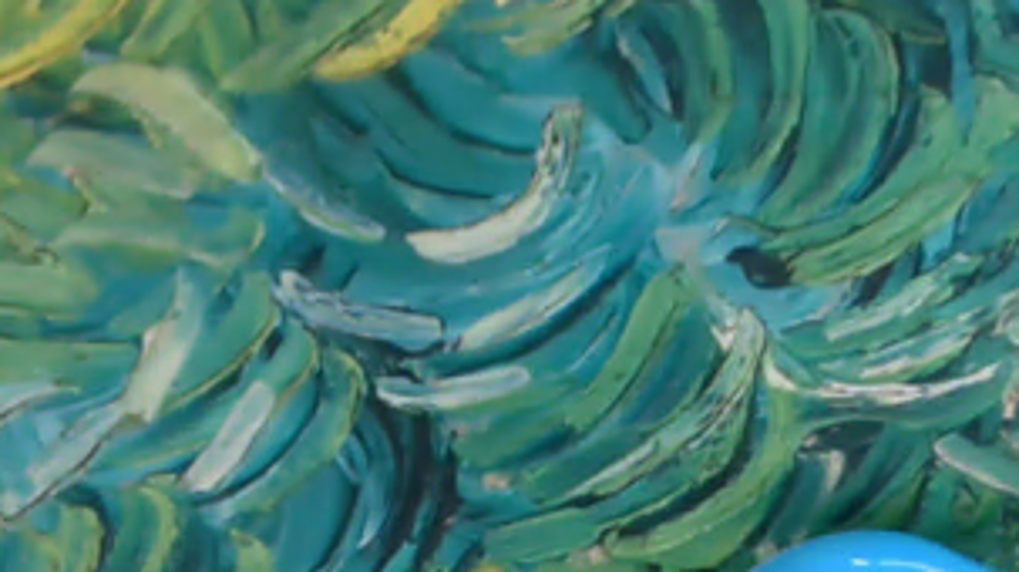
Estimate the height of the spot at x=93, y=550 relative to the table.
around 0.0 centimeters
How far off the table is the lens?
around 34.7 centimeters
